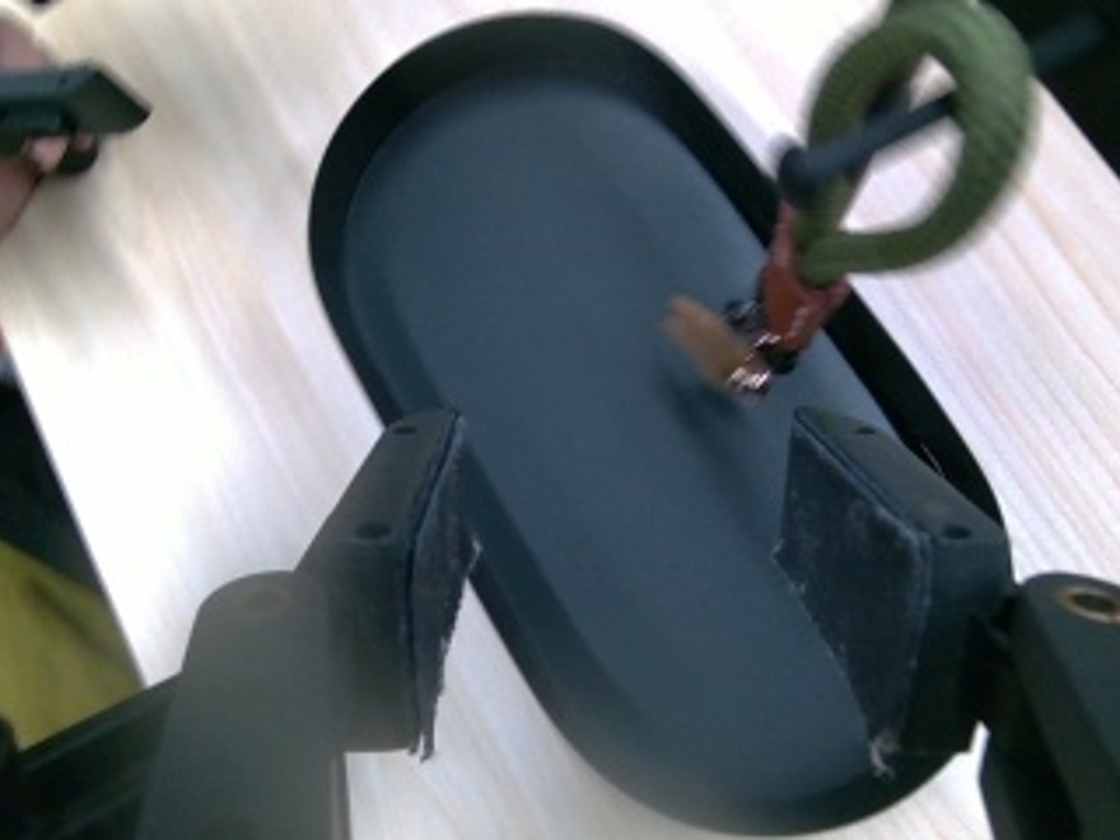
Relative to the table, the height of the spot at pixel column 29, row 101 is 10.1 cm.
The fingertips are 16.1 cm off the table.
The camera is 27.4 cm above the table.
